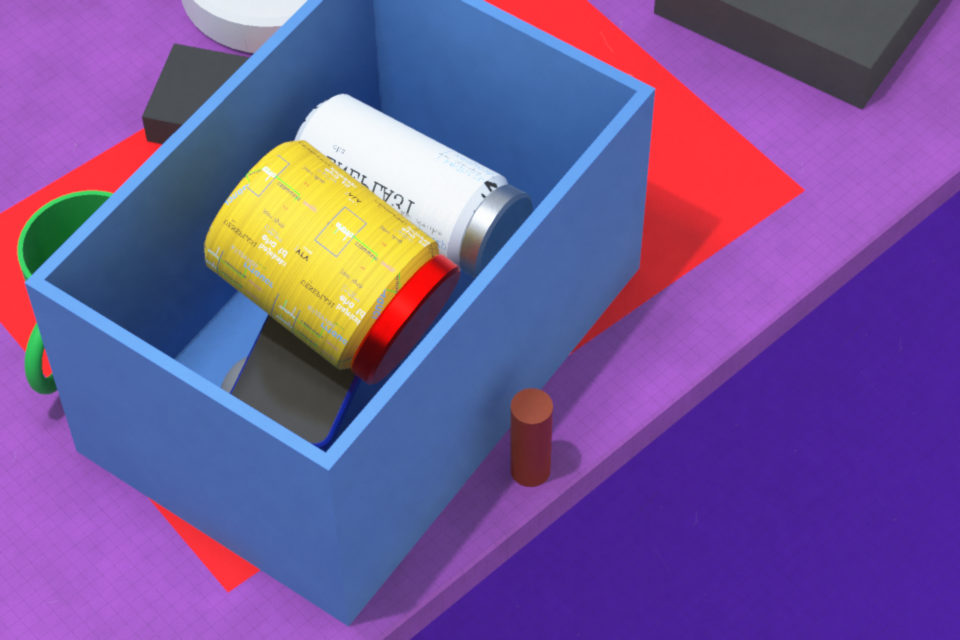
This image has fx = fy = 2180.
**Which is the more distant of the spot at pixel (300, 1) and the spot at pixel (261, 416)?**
The spot at pixel (300, 1).

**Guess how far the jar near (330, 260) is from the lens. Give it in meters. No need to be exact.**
1.2m.

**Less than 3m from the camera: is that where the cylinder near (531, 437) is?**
Yes.

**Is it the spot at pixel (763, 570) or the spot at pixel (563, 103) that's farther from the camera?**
The spot at pixel (763, 570).

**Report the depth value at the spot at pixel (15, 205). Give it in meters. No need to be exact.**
1.4m.

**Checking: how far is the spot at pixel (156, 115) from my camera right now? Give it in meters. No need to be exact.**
1.4m.

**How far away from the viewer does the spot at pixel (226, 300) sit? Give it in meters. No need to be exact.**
1.3m.

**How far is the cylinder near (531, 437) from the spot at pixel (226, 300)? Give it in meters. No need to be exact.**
0.2m.

